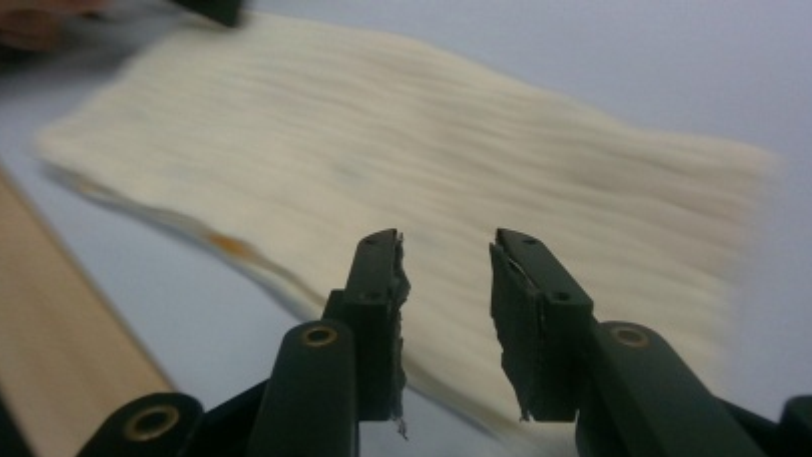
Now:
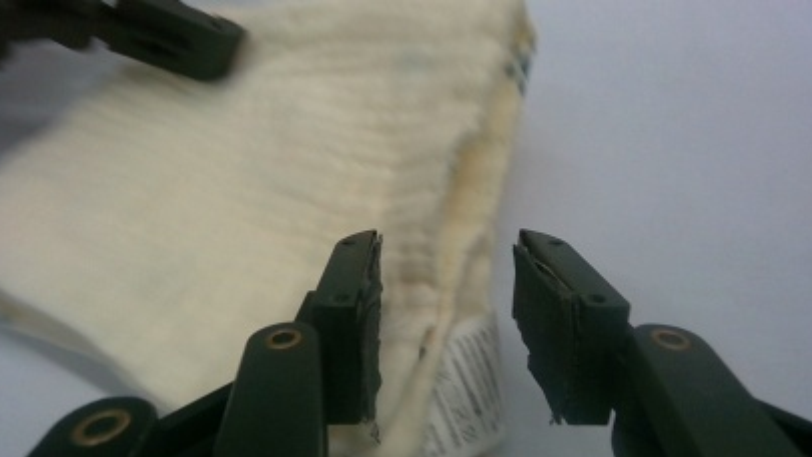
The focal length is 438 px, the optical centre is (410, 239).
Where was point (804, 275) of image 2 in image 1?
out of view
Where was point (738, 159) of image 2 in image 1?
out of view
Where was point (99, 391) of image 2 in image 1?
hidden
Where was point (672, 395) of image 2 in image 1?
on the gripper
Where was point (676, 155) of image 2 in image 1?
out of view
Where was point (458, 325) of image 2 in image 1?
hidden
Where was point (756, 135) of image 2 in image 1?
out of view
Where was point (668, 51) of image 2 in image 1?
out of view
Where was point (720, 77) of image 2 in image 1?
out of view
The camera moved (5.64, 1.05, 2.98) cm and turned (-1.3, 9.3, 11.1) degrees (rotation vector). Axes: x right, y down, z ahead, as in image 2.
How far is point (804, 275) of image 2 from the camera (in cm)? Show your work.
In image 1: out of view, so can't triangulate
Depth ≈ 13.5 cm
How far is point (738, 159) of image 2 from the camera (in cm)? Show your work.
In image 1: out of view, so can't triangulate
Depth ≈ 15.8 cm
